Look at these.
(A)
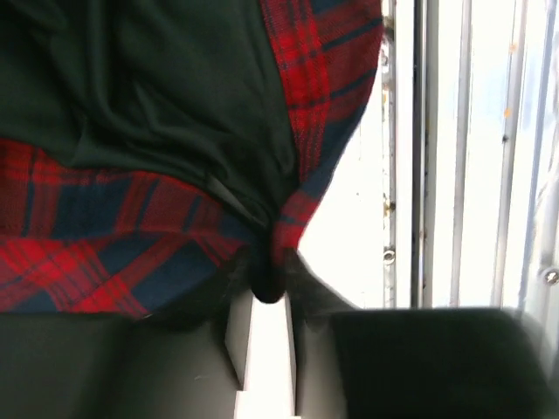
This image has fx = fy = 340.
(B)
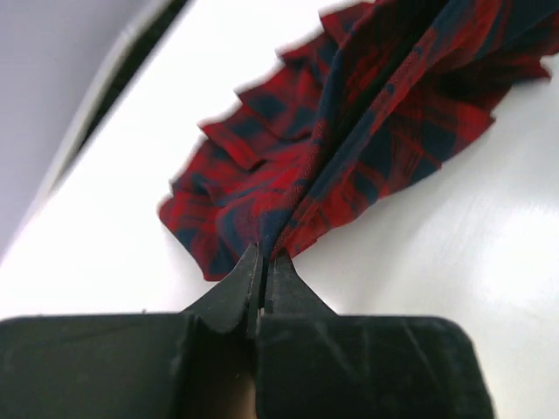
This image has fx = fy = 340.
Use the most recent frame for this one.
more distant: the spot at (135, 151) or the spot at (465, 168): spot at (135, 151)
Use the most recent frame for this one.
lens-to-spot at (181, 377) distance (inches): 1.4
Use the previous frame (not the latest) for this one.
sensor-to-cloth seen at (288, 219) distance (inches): 6.1
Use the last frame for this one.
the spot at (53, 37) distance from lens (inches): 18.6
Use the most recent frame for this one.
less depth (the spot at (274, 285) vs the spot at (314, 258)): spot at (274, 285)
